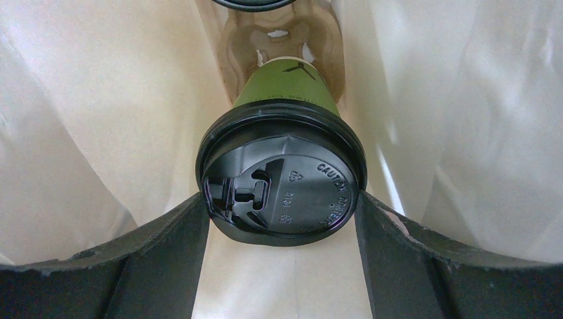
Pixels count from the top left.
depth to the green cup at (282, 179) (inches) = 5
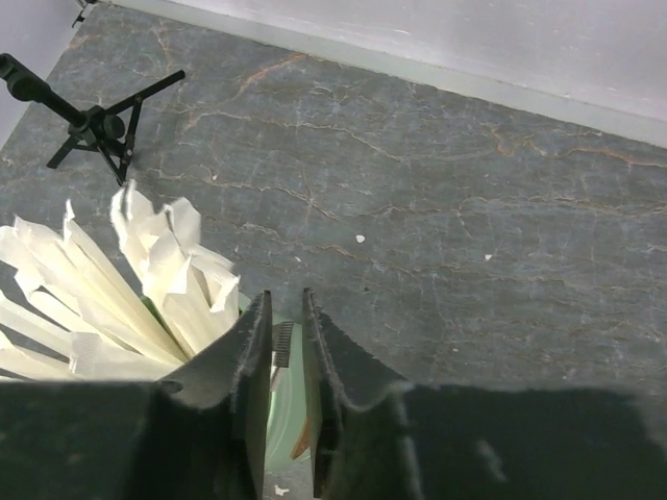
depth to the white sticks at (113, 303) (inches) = 7
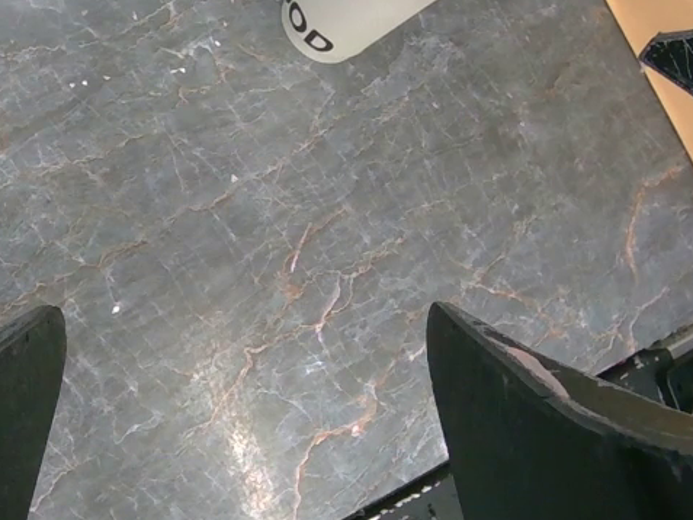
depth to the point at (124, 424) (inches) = 13
